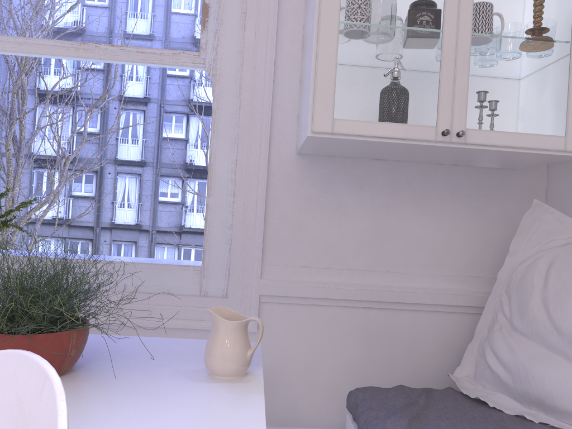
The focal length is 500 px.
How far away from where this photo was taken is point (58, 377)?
18.1 inches

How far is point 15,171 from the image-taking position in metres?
3.41

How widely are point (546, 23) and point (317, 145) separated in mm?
749

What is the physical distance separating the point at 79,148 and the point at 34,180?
75.2 inches

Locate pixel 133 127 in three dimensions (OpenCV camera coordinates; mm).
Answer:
(-1549, -884, 5042)

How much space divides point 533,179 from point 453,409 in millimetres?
923

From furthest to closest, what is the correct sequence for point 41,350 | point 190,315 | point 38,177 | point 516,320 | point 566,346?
point 38,177 > point 190,315 > point 516,320 > point 566,346 > point 41,350

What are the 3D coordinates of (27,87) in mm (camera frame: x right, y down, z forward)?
(-1702, -833, 3263)

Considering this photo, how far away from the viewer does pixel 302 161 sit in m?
1.79

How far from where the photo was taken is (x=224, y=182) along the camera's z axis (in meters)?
1.81

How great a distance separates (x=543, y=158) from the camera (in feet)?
5.08

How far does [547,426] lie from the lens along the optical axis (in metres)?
1.30

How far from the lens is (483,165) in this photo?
178 cm

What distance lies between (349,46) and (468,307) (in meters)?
1.04

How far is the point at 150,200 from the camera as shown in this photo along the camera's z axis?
505 cm

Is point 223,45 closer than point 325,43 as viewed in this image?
No

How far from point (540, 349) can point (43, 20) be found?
2054mm

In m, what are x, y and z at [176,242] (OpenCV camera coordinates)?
(-1.12, 0.28, 5.06)

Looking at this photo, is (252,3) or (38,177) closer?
(252,3)

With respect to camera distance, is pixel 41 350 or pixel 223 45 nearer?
pixel 41 350

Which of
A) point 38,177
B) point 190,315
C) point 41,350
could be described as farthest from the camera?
point 38,177

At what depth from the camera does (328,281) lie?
1.78m

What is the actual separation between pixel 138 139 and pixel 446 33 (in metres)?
4.13
